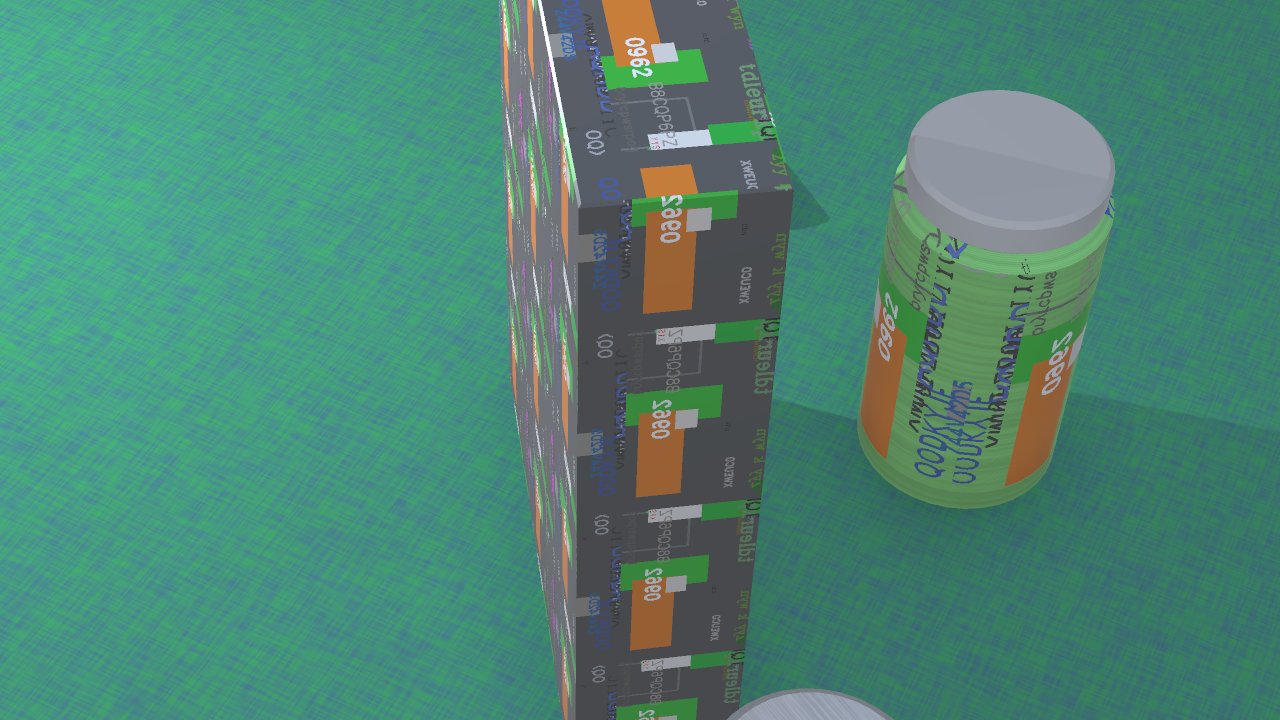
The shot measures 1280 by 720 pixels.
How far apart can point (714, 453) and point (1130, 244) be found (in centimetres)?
38.1

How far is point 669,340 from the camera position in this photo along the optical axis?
0.573 metres

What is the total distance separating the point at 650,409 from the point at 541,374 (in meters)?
0.116

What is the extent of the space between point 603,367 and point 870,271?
0.359m

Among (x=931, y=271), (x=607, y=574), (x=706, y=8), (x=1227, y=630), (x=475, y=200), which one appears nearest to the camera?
(x=706, y=8)

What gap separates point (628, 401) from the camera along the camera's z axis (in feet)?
1.931

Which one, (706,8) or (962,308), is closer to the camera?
(706,8)

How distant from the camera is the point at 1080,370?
88.1 centimetres

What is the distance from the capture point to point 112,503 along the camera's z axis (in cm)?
82.2

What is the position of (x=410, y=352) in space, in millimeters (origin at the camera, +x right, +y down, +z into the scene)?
(-94, -3, 878)

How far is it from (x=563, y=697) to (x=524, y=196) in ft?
0.577

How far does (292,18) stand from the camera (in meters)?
1.021

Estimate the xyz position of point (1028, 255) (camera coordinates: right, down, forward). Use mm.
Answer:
(131, -35, 729)

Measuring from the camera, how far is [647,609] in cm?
66.1

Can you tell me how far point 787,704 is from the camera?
62.3cm

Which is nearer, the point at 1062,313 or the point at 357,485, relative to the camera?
the point at 1062,313

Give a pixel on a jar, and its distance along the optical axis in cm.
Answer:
(984,296), 73.9 cm

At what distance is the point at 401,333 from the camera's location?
885 millimetres
